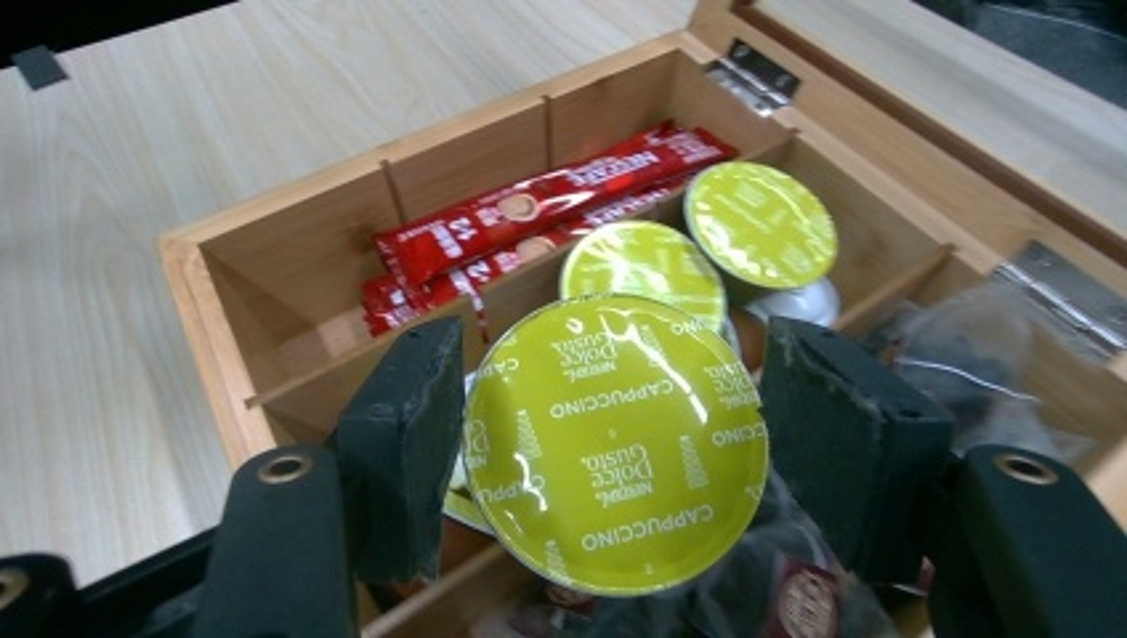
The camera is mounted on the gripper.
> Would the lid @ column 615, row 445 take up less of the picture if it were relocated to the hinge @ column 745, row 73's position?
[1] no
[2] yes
[2] yes
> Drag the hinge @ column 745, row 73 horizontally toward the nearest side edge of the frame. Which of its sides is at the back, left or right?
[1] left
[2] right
[1] left
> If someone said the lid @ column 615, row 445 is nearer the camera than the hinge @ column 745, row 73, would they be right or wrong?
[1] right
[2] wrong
[1] right
